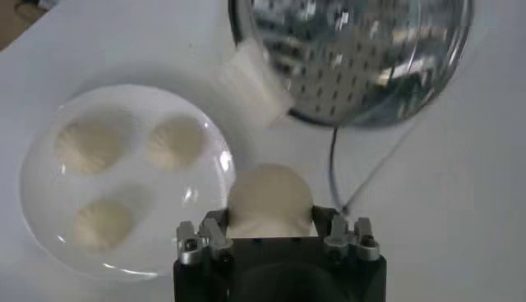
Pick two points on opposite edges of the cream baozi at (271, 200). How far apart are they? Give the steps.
True span ≈ 7.2 cm
Edges: (229, 200), (312, 200)
Span in pixels = 312 - 229 = 83 px
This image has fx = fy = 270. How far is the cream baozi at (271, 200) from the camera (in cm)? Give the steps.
Depth = focal length × true span / span in pixels = 270 × 7.2 / 83 = 23.4 cm
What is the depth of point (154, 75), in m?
0.42
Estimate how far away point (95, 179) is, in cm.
40.5
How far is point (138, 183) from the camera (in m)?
0.43
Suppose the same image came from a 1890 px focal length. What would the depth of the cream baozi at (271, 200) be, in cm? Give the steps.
Depth = focal length × true span / span in pixels = 1890 × 7.2 / 83 = 164.0 cm
